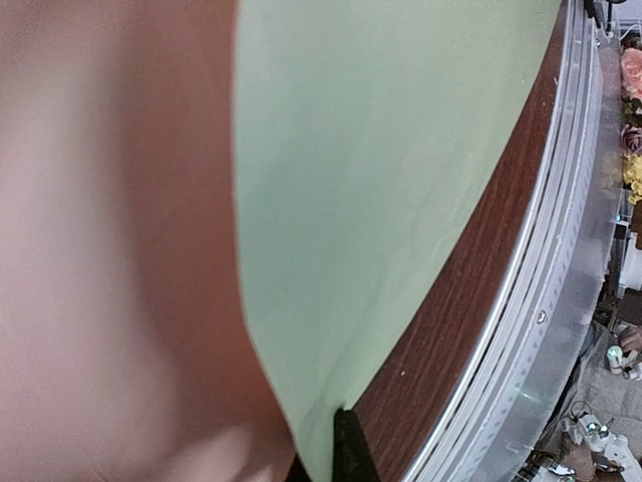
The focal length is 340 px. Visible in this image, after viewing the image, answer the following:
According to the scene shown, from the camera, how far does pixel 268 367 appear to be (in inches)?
3.02

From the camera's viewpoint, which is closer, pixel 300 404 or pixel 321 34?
pixel 321 34

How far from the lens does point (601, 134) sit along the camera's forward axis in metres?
0.265

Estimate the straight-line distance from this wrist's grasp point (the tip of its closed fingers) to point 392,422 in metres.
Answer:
0.041

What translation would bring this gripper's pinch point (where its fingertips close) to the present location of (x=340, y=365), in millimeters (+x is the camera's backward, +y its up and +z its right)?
(0, 21, 2)

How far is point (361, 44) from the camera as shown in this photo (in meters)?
0.071

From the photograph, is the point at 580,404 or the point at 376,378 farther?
the point at 580,404

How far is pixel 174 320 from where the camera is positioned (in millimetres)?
60

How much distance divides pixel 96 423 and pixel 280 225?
2.33 inches

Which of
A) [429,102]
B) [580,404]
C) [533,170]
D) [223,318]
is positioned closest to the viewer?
[223,318]

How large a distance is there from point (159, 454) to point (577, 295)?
40.6 cm

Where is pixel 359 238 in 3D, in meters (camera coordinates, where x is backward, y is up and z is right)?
(-0.085, 0.003, 0.008)

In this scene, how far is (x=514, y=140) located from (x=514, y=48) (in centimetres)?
4.2

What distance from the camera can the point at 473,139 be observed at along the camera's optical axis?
10.7 centimetres

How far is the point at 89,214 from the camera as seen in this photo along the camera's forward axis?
46 millimetres

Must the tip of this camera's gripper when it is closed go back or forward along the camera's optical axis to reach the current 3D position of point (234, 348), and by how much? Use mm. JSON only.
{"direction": "back", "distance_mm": 23}

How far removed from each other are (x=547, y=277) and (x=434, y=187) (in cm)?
15.4

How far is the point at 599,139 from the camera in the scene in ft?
0.850

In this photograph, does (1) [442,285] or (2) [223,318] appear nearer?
(2) [223,318]

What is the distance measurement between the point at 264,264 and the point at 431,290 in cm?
6.6

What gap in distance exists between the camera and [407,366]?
11.7cm

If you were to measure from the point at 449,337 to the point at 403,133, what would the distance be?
88 mm

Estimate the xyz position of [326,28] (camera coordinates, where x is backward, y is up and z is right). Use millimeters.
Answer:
(-64, 50, -1)

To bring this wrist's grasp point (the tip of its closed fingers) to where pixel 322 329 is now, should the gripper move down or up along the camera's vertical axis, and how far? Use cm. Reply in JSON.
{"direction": "up", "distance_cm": 3.3}

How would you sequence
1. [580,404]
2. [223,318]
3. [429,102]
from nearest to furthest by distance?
[223,318]
[429,102]
[580,404]

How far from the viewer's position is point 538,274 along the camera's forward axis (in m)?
0.189

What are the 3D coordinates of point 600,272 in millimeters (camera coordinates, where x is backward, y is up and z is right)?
(-442, -36, 456)
